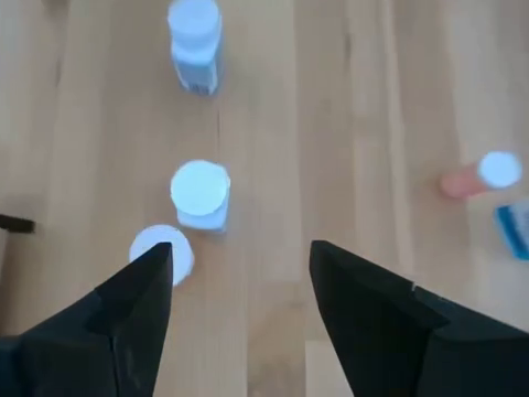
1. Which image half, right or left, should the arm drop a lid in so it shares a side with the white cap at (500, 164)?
Right.
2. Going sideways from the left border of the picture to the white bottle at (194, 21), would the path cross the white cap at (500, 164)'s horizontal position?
No.
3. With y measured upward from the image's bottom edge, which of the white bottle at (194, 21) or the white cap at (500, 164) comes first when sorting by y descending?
The white bottle.
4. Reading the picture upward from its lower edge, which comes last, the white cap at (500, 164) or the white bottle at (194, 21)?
The white bottle.
